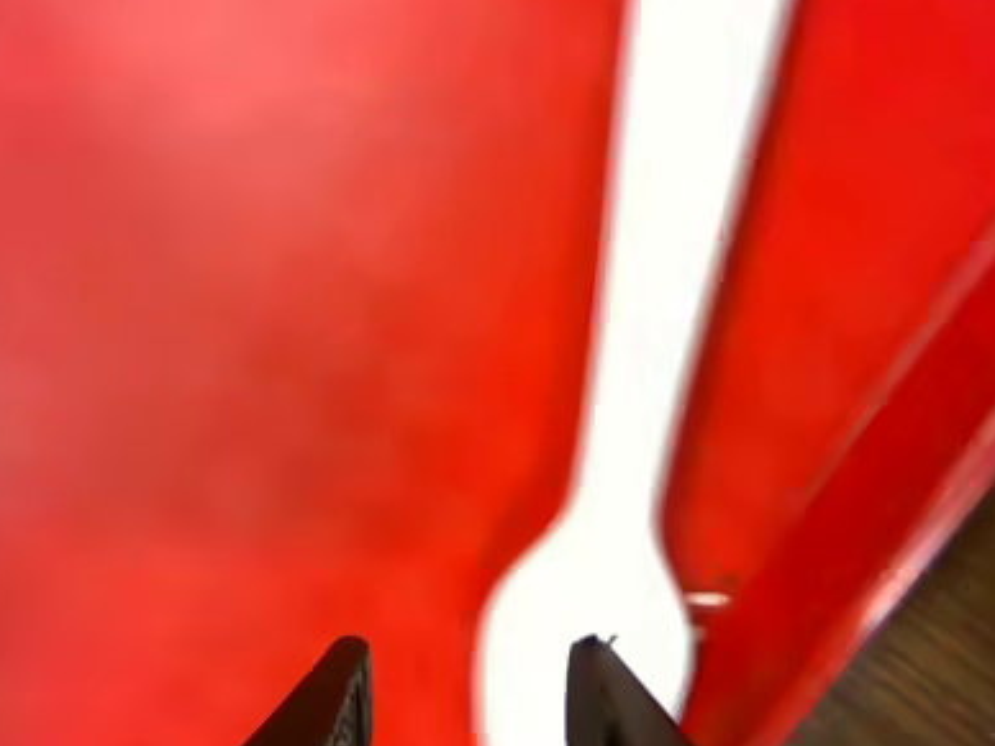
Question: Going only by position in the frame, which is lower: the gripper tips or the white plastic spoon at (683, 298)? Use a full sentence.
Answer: In the frame, the gripper tips appear lower than the white plastic spoon at (683, 298).

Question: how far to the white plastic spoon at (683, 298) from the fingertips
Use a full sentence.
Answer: The white plastic spoon at (683, 298) lies roughly 7 cm from the fingertips.

